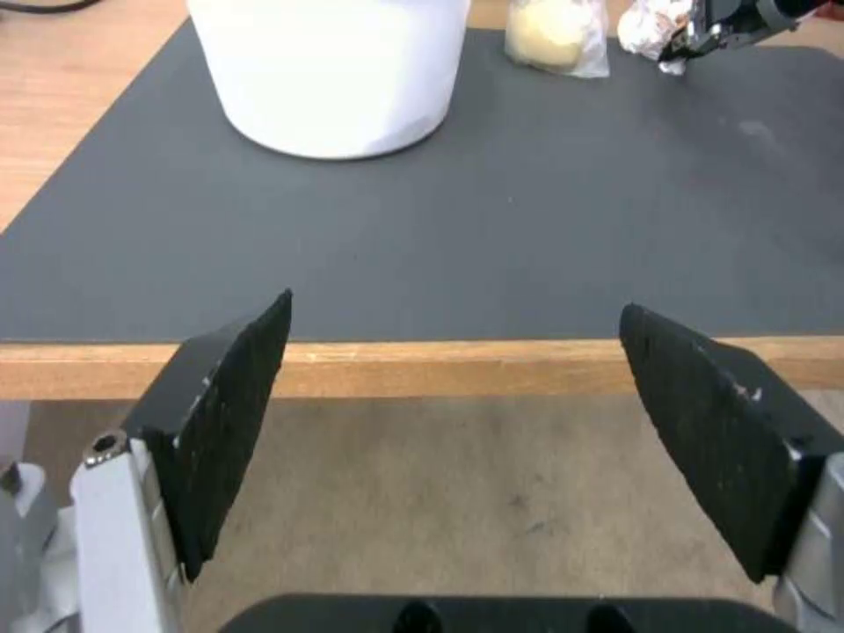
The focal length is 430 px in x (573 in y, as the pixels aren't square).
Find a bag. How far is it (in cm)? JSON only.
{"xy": [558, 36], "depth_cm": 40.9}
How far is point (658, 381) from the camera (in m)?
0.109
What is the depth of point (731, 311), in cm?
24.4
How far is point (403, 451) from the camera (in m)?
1.141
